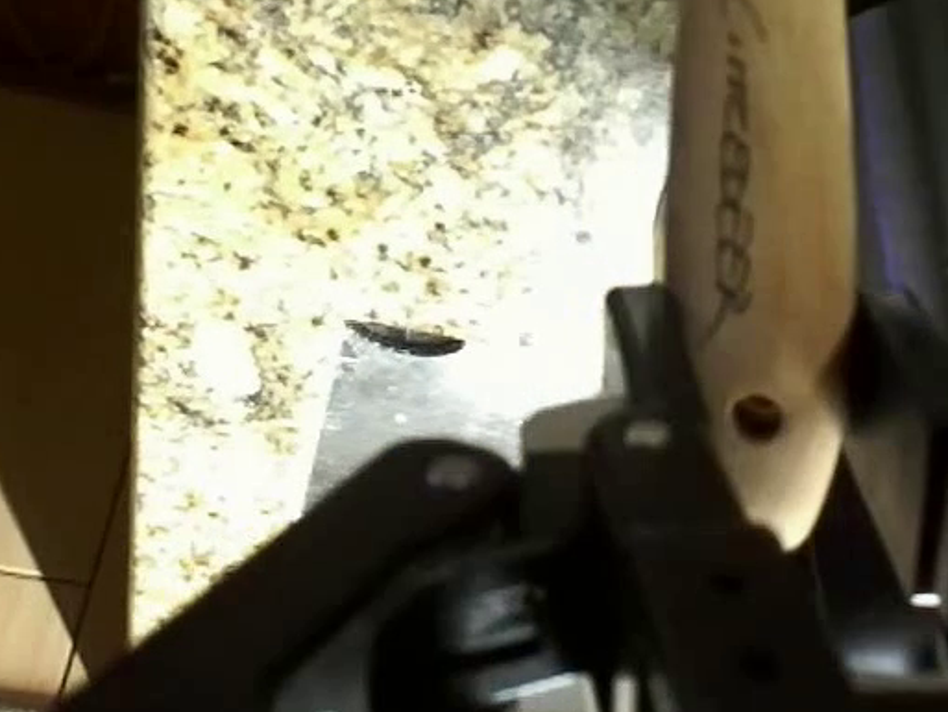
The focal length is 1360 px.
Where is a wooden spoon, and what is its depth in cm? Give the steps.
Location: (760, 28)
Edges: (675, 66), (847, 66)
Apparent size = 847 - 675 = 172 px
Real size ≈ 2.1 cm
Depth = focal length * real size / apparent size = 1360 * 2.1 / 172 = 16.6 cm
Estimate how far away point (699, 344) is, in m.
0.16
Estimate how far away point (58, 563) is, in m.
1.30
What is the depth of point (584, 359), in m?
0.66
